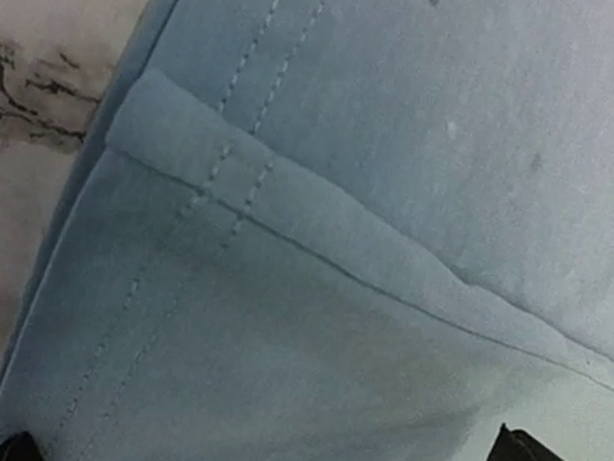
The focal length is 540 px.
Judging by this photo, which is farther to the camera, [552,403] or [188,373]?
[552,403]

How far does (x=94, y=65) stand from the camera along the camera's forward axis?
76 millimetres

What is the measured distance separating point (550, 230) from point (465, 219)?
0.072ft

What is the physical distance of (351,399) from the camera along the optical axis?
108mm

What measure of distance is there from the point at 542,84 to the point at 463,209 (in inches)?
1.14

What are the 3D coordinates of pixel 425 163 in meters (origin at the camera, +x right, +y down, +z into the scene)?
(0.021, -0.012, 0.094)

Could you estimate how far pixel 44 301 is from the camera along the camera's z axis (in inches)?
3.41

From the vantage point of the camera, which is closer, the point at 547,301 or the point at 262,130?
the point at 262,130

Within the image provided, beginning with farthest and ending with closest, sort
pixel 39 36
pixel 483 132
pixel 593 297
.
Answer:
1. pixel 593 297
2. pixel 483 132
3. pixel 39 36

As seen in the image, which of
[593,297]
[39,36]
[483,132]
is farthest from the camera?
[593,297]

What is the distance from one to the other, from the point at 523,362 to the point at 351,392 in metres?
0.04

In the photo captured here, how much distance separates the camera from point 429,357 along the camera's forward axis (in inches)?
4.29

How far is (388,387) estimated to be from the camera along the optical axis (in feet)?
0.36

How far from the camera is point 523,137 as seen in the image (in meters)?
0.10

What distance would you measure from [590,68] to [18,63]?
0.348ft

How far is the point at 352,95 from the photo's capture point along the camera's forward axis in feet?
0.29

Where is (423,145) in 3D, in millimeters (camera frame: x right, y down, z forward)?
(21, -15, 93)

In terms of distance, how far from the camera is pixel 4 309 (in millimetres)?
85

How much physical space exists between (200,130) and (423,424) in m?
0.08

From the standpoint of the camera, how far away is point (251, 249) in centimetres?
9.2

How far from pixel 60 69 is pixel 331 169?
0.155ft

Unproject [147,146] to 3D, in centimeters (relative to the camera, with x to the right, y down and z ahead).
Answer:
(-2.5, -1.3, 8.3)
